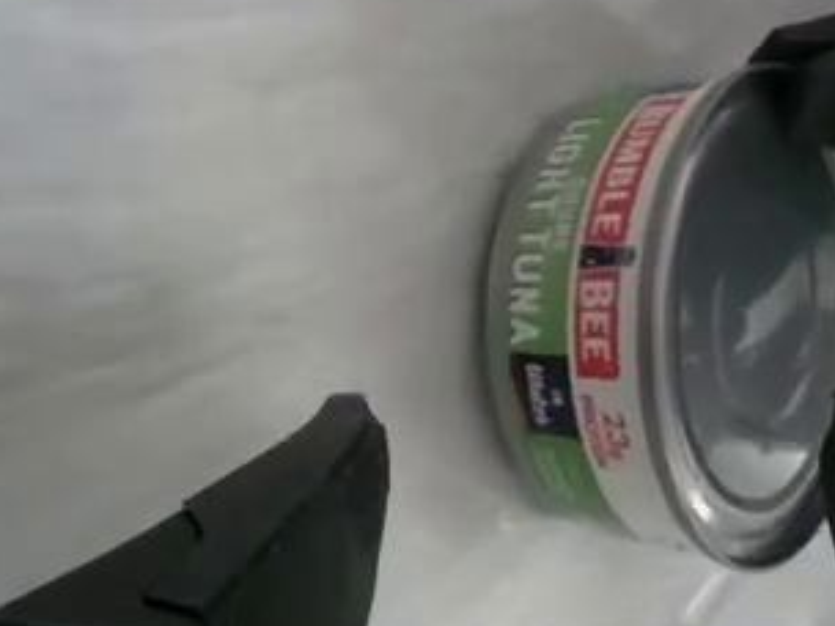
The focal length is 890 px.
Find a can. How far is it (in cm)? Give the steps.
Pixel: (679, 267)
Edges: (679, 89), (679, 545)
Size in pixels = 545 - 89 = 456 px
Physical size ≈ 7.2 cm
Depth = focal length * physical size / size in pixels = 890 * 7.2 / 456 = 14.1 cm
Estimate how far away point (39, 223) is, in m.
0.096
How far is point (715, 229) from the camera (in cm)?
14.0
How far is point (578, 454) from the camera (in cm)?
14.1
